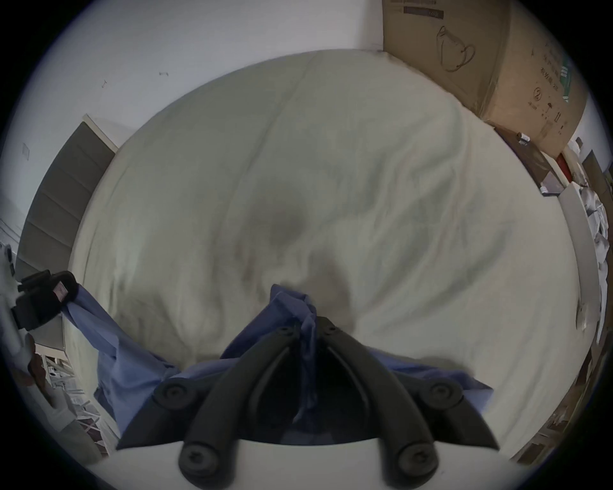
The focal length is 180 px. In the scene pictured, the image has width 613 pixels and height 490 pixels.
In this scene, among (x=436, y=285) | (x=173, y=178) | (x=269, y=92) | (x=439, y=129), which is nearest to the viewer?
(x=436, y=285)

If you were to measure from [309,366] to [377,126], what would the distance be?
24.6 centimetres

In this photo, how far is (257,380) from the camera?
0.176 feet

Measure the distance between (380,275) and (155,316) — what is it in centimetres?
22.1

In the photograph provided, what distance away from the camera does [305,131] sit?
19.2 cm

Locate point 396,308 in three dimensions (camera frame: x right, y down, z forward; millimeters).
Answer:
(63, 44, 112)

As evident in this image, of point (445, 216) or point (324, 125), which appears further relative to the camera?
point (324, 125)

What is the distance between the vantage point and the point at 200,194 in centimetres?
18.4

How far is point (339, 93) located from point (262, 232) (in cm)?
26.6

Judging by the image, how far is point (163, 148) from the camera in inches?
10.84

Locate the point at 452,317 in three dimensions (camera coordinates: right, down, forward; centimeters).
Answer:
(11.0, 5.5, 10.0)

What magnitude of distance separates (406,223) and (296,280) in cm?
9.9

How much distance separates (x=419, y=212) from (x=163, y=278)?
25.7 cm

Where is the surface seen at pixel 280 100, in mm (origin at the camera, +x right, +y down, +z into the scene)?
(-44, -248, 242)

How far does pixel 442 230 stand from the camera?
0.407 feet

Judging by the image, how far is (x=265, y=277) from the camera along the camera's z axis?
0.136 metres

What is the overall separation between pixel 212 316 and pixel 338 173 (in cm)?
16.9

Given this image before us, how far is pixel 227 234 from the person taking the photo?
0.156 m

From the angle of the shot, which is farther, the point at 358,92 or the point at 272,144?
the point at 358,92

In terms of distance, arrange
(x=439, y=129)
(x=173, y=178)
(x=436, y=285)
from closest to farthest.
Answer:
1. (x=436, y=285)
2. (x=439, y=129)
3. (x=173, y=178)

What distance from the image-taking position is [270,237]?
14.7cm

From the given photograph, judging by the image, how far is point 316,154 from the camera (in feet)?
0.568
